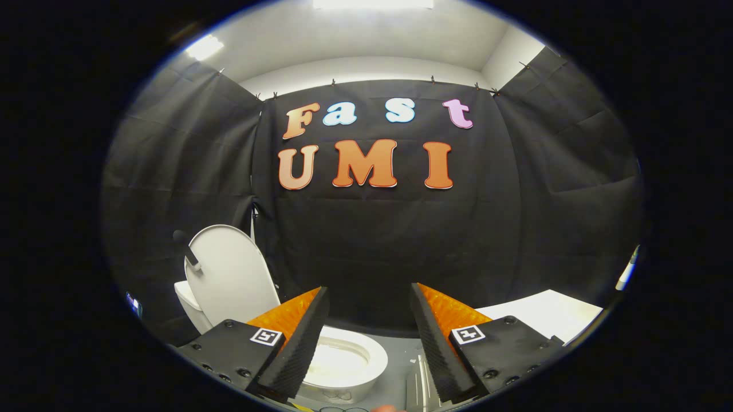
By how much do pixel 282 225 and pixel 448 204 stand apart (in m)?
1.150

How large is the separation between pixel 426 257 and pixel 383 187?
1.766 feet

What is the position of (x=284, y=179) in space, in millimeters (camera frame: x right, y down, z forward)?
(-633, -278, 1237)

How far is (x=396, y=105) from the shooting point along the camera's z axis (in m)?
1.073

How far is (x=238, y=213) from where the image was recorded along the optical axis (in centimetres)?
115.1

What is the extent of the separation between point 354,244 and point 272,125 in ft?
4.228

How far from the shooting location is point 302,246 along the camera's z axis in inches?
48.83

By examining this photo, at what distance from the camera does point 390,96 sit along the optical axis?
108.6 centimetres

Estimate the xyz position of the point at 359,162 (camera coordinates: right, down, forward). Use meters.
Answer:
(-0.073, -0.354, 1.103)

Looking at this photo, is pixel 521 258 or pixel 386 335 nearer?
pixel 521 258

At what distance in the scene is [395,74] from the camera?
116.5 centimetres

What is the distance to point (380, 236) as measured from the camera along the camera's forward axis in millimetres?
1111

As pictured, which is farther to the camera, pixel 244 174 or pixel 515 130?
pixel 244 174

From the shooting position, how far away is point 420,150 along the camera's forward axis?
1044 mm

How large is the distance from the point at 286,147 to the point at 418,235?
3.837 feet

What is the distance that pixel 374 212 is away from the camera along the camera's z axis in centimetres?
110.9

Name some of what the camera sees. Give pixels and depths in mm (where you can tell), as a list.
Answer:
- white toilet (343, 361)
- white ceiling (366, 46)
- dark cloth wall (366, 246): 1132 mm
- dark handle (188, 250)
- grey floor (401, 372)
